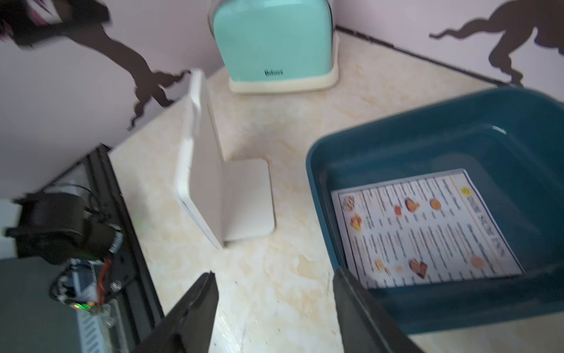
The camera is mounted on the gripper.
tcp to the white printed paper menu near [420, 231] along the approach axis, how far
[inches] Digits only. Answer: 6.5
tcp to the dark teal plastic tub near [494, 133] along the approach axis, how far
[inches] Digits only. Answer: 10.2
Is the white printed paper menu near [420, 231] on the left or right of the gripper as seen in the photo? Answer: right
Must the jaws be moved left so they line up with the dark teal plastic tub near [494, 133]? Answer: no
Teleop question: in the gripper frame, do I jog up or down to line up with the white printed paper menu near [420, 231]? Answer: down
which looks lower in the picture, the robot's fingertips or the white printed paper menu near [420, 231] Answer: the robot's fingertips
